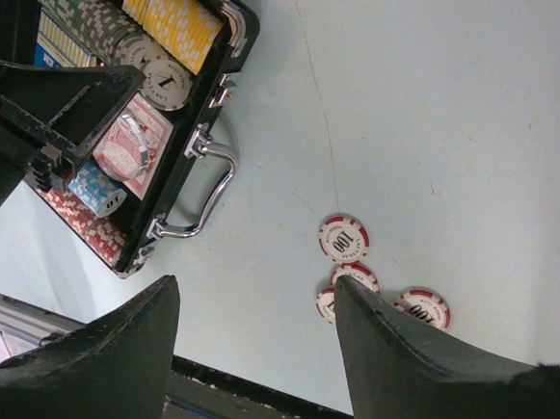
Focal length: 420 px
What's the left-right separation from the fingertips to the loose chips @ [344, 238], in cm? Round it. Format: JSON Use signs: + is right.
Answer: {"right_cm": 7}
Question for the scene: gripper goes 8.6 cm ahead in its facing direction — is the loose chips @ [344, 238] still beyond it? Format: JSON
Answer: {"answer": true}
